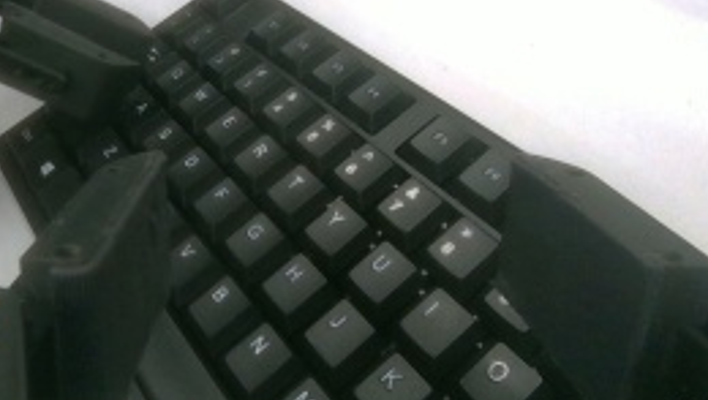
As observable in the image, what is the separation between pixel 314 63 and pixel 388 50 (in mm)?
35

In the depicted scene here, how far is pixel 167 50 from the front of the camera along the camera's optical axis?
0.744 feet

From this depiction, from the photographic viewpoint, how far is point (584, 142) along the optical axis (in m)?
0.192

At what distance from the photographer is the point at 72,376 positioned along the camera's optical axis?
0.065m

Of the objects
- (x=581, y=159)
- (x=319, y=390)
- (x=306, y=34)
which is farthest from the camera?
(x=306, y=34)

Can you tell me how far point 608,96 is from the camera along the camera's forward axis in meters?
0.201

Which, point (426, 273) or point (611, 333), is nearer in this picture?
point (611, 333)

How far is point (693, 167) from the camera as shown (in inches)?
7.17

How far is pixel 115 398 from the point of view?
0.235 ft

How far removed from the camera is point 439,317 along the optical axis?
0.148 meters

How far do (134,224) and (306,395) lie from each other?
0.080 m

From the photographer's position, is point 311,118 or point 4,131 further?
point 4,131

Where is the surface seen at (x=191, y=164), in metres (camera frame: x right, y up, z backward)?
(-0.054, 0.012, -0.189)

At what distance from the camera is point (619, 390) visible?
0.252 feet

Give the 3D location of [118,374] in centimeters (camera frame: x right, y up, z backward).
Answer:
(-2.9, -2.2, -7.2)

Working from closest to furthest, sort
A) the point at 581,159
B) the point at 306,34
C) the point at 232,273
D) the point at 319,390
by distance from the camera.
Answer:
the point at 319,390 → the point at 232,273 → the point at 581,159 → the point at 306,34

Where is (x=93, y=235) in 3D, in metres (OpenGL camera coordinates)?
(-0.032, -0.004, -0.070)

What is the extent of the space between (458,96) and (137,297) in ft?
0.512

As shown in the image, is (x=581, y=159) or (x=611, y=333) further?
(x=581, y=159)

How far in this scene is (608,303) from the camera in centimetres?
7.8

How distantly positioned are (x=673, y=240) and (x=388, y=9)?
18.8 cm

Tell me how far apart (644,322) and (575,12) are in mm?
180

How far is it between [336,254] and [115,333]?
9.5 cm
